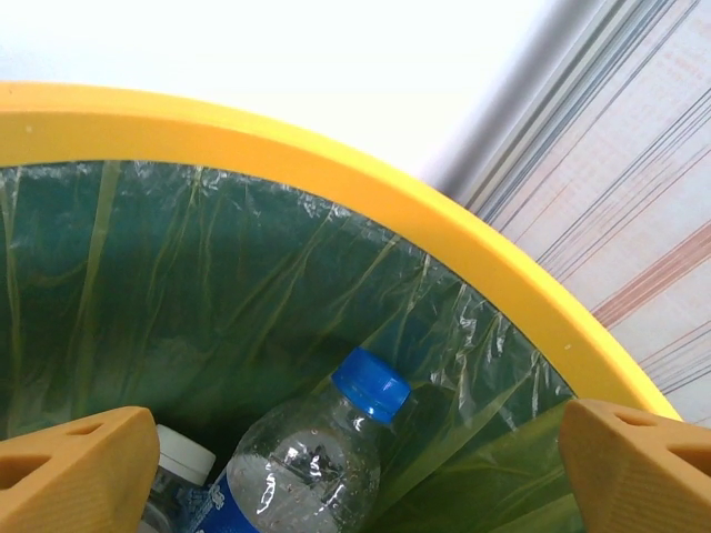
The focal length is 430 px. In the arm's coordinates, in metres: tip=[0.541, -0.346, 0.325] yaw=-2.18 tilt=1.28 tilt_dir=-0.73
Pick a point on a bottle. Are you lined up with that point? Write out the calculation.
Bottle: pixel (302, 472)
Spot straight below the gripper: (262, 528)
Error right in the picture ≈ 0.011 m
Error up in the picture ≈ 0.017 m
Picture right, in the arm's axes = (cos(yaw), sin(yaw)) = (cos(-2.18), sin(-2.18)) = (-0.572, -0.820)
Picture up, in the arm's axes = (-sin(yaw), cos(yaw)) = (0.820, -0.572)
Move = error right * picture right + error up * picture up = 0.011 * (-0.572, -0.820) + 0.017 * (0.820, -0.572) = (0.008, -0.019) m
Target = tip + move = (0.541, -0.346) + (0.008, -0.019) = (0.549, -0.365) m
Distance to move = sqrt(0.008^2 + (-0.019)^2) = 0.021 m
Lined up (within 0.02 m)? 0.021 >= 0.02, so no
